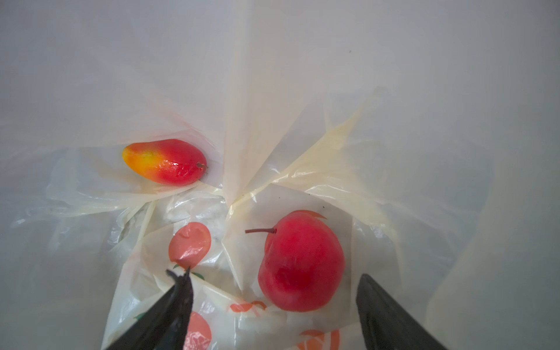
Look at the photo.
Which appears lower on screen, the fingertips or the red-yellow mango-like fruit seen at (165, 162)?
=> the fingertips
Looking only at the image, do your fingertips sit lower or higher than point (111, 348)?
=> higher
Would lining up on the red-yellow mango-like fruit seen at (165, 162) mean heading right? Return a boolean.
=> false
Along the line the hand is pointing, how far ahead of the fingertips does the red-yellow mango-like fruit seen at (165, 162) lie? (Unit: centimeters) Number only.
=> 10.5
